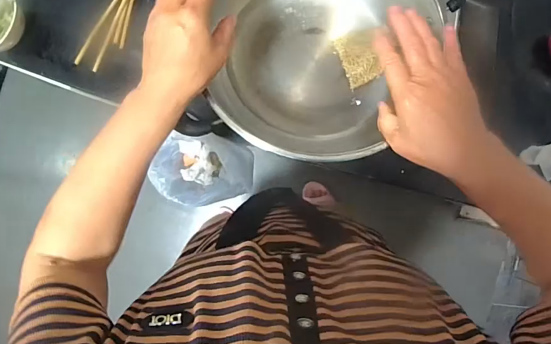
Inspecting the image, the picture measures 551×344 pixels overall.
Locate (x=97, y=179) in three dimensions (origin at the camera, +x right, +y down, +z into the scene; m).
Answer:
(-0.143, 0.010, 0.289)

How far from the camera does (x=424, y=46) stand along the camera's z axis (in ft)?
1.030

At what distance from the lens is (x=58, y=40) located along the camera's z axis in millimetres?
557

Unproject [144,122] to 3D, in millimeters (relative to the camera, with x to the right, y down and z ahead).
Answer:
(-106, -37, 298)

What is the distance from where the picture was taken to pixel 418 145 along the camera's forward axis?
1.018 ft

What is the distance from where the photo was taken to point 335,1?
467mm

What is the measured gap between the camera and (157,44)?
0.303 meters

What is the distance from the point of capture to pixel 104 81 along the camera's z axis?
0.569m

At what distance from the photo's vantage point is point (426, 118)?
11.71 inches

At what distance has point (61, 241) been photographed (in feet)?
0.905

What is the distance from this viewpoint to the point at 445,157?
295mm
